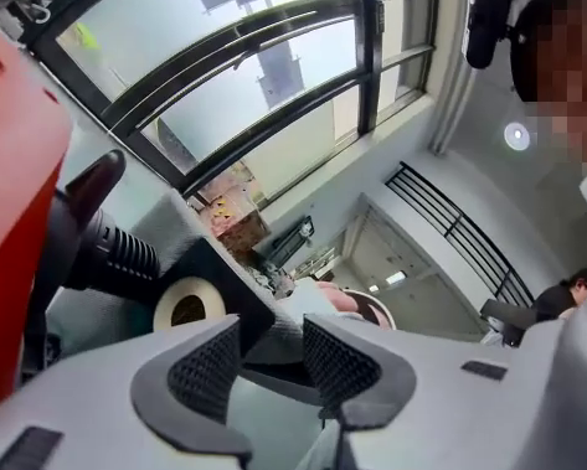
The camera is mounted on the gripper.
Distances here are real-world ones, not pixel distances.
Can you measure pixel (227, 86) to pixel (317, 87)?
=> 0.91 meters
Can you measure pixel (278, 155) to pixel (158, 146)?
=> 1.26 meters
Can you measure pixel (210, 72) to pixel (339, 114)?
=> 1.70 meters
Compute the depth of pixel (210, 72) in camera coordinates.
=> 0.94 meters
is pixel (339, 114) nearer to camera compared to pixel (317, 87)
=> No
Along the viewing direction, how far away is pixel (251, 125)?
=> 1.49 meters
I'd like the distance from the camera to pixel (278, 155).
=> 2.03 meters
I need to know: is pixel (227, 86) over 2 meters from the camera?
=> No
